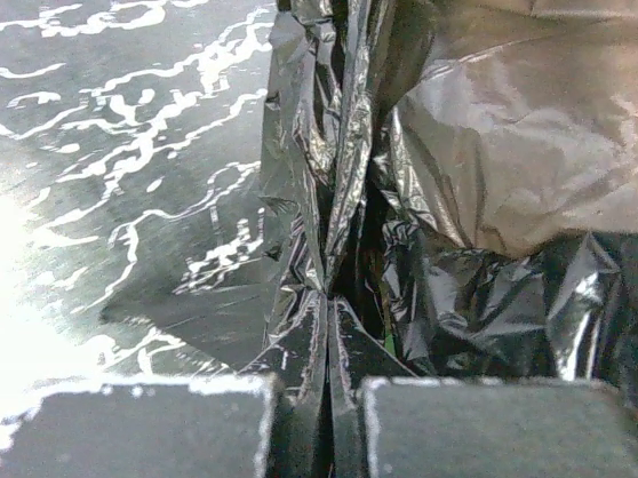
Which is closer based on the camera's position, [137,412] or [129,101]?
[137,412]

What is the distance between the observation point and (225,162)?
1.195 ft

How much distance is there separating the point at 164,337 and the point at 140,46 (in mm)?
222

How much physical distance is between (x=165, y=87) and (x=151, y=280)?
150 mm

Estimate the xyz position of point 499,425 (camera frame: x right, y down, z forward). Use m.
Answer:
(0.013, 0.014, 0.031)

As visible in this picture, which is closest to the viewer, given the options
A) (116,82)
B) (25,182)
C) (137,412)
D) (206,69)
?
(137,412)

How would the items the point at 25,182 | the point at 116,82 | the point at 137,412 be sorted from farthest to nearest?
1. the point at 116,82
2. the point at 25,182
3. the point at 137,412

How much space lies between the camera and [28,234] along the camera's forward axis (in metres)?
0.297

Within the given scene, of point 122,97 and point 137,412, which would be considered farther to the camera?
point 122,97

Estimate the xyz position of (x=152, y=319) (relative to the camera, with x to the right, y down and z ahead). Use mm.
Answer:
(-119, 58, 322)

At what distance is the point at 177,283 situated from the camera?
13.15 inches

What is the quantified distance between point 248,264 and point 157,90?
151 millimetres

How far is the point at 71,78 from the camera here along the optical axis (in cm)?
32.3

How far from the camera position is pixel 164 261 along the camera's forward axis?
1.088ft

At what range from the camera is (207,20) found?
37.5 cm

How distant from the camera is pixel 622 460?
1.17 inches

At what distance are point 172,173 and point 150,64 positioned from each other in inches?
3.40

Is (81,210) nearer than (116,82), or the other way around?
(81,210)

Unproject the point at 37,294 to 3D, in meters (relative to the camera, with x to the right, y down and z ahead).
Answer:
(-0.183, 0.036, 0.294)

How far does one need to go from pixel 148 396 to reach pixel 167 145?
1.111 feet

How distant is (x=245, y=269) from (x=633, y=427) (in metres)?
0.336

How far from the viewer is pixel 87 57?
0.330 m

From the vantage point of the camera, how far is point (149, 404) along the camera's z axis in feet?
0.110
